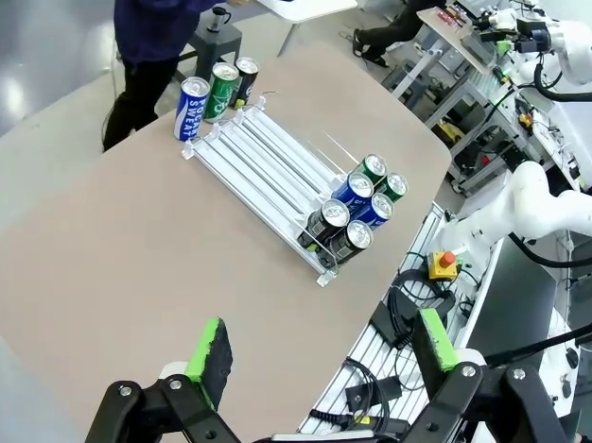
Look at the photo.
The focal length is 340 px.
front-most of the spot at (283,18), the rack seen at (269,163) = The rack seen at (269,163).
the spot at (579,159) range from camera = 194 centimetres.
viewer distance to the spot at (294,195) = 70 centimetres.
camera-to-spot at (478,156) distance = 230 centimetres.
